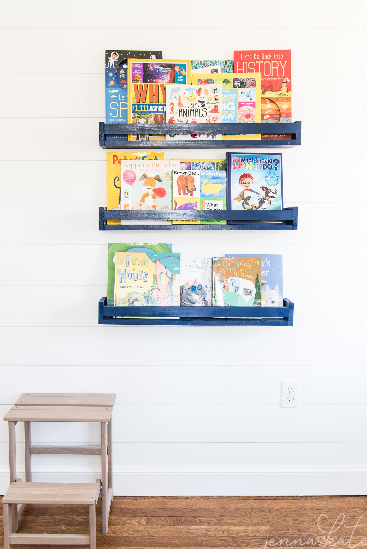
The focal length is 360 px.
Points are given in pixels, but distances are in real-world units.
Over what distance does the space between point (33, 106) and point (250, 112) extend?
2.83 feet

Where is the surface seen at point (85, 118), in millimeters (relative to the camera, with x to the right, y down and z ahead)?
(-395, -634, 1456)

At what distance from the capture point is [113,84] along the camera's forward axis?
4.57ft

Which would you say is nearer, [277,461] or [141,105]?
[141,105]

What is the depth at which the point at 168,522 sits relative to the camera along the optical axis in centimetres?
145

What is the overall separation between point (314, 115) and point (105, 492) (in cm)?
170

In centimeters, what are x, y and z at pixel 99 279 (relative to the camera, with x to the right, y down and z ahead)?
(-35, 2, 152)

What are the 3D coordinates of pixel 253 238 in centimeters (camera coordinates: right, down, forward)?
(29, -15, 151)

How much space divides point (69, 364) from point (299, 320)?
1008mm

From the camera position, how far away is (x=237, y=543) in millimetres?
1361

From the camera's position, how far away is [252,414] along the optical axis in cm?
159

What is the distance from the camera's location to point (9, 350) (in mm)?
1553

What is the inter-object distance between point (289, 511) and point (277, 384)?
514 mm

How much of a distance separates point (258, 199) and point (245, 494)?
1284mm

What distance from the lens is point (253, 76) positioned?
1.34 m

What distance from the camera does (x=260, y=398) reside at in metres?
1.59

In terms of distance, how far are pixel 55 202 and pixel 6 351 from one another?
2.20 feet

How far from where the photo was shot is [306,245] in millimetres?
1515

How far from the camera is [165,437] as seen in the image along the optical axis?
1588 mm
